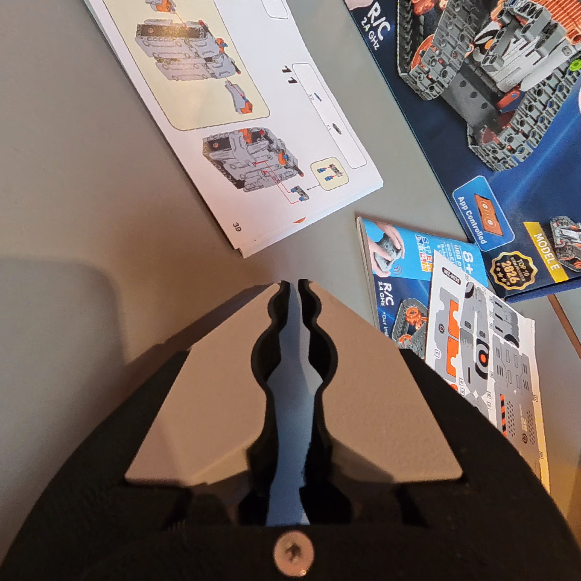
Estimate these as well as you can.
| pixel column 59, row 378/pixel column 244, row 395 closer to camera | pixel column 244, row 395 |
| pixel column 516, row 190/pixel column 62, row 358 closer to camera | pixel column 62, row 358 |
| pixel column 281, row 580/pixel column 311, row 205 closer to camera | pixel column 281, row 580 |
